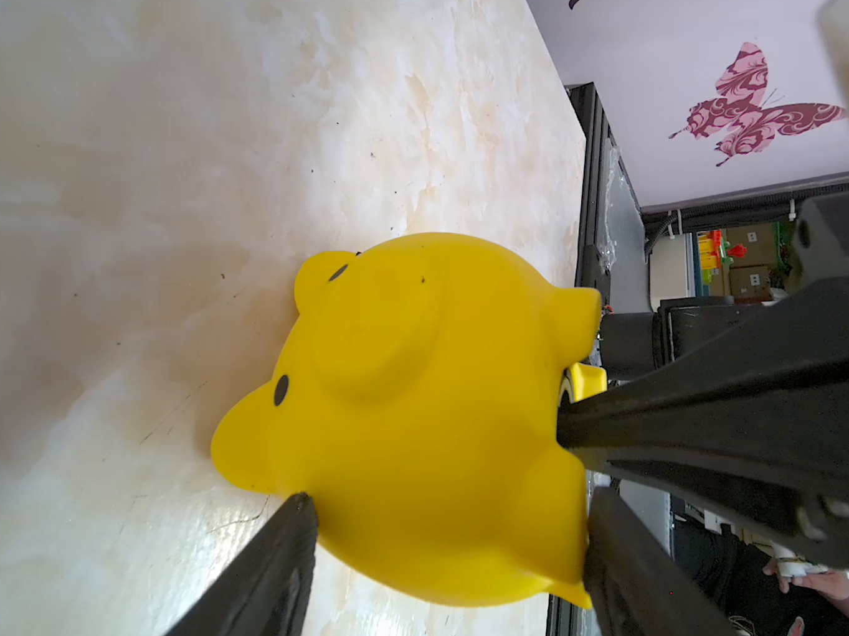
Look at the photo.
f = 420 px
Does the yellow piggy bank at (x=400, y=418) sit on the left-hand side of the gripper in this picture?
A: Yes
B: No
A
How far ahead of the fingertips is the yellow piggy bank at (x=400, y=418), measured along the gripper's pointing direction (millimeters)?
15 millimetres
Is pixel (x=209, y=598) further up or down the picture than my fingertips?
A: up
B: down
B
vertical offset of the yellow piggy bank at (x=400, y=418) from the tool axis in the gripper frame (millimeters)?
up: 14 millimetres
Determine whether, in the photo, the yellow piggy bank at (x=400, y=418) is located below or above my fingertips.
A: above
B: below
A
